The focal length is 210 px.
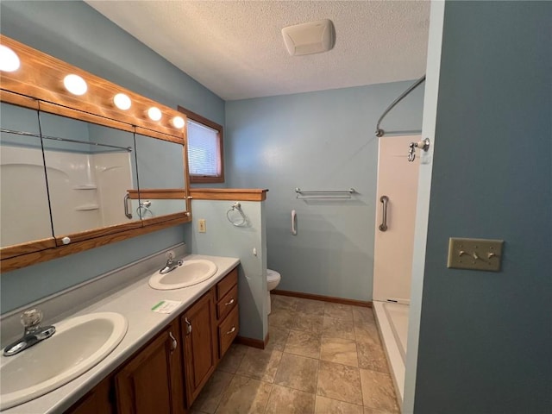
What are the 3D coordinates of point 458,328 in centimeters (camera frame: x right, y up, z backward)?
(75, -50, -88)

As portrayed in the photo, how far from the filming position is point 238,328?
1959 millimetres

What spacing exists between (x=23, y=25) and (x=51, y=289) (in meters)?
1.29

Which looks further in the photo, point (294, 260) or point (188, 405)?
point (294, 260)

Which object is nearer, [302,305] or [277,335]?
[277,335]

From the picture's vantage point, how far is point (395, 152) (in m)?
2.39

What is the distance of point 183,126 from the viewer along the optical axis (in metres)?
1.91

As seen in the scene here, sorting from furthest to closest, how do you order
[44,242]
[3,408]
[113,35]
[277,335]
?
[277,335] > [113,35] > [44,242] > [3,408]

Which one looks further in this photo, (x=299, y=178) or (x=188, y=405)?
(x=299, y=178)

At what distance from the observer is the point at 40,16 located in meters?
1.07

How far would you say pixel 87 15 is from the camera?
1276 mm

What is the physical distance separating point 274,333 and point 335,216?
146 cm

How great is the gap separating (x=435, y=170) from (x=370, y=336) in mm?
1983

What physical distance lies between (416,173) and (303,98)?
1.57 m

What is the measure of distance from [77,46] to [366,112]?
251cm

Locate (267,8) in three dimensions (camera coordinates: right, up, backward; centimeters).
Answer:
(-5, 125, -134)

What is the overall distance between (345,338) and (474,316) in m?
1.53

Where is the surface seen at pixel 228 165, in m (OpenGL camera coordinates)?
(-0.66, 0.58, -2.96)

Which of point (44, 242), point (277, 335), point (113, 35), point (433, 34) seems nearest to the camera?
point (433, 34)

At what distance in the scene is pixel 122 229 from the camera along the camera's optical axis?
1.39 metres

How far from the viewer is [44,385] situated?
0.69 metres

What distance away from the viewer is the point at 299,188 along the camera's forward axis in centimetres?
272

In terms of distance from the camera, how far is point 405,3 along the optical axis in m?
1.32
